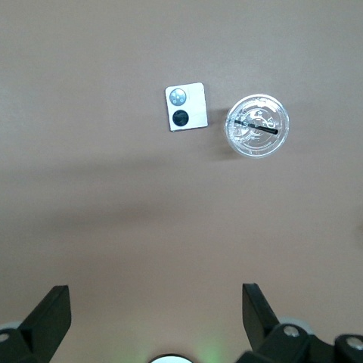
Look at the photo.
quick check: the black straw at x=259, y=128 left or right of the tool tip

Right.

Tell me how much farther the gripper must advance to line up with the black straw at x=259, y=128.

298 millimetres.

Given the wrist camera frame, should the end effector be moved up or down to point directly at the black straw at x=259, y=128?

Up.

